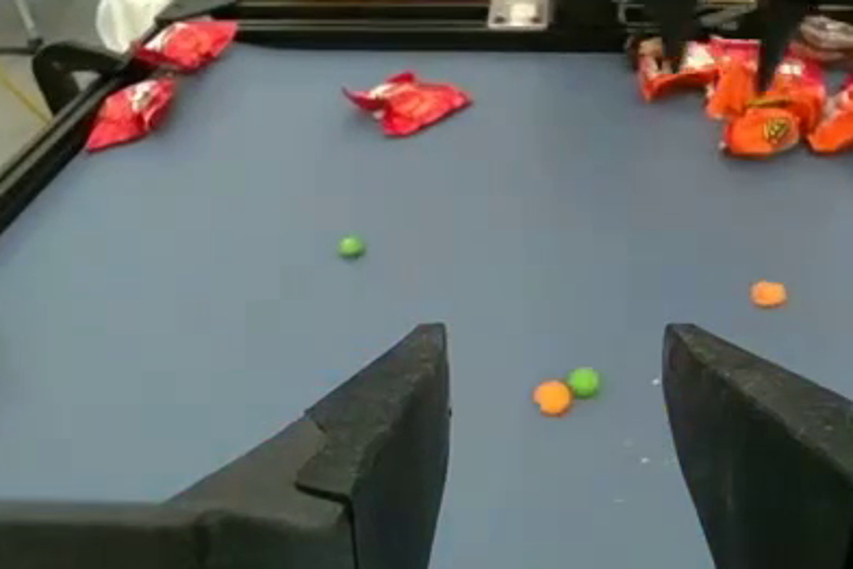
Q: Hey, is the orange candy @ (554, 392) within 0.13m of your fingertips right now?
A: No
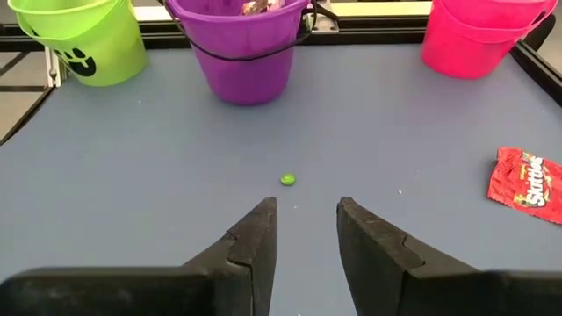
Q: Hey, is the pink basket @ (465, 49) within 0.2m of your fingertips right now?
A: No
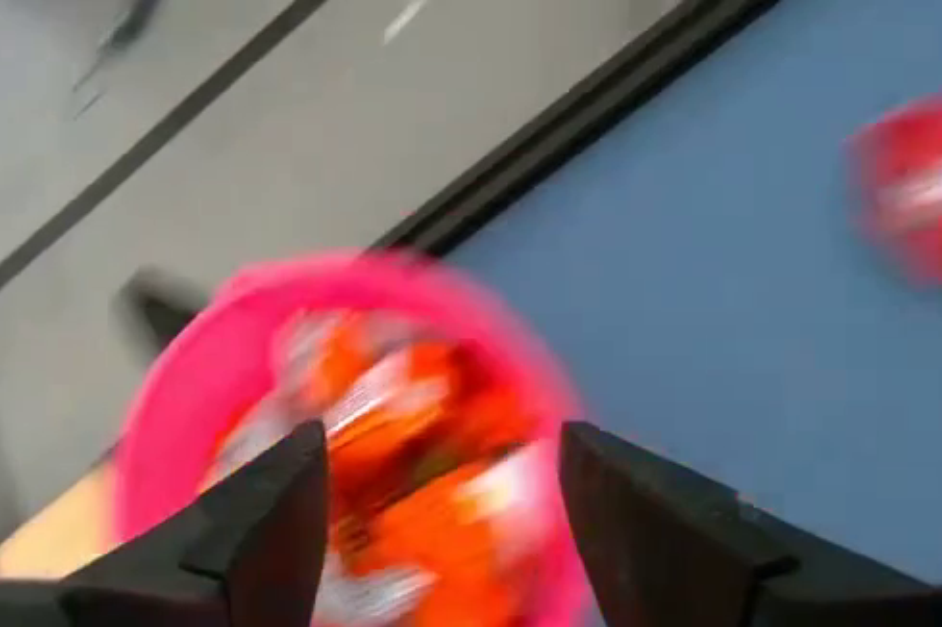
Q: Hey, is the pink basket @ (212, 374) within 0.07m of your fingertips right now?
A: No
